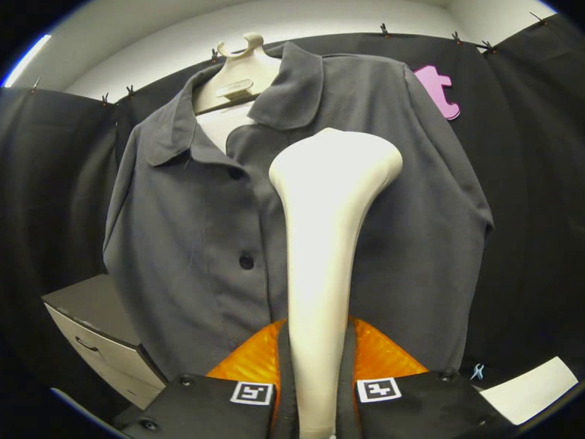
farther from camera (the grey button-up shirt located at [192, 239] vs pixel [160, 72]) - pixel [160, 72]
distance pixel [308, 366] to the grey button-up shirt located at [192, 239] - 0.19 metres
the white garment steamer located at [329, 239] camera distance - 0.12 metres
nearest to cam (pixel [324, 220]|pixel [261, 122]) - pixel [324, 220]
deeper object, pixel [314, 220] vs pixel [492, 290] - pixel [492, 290]
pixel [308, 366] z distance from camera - 0.09 metres
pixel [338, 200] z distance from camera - 0.12 metres
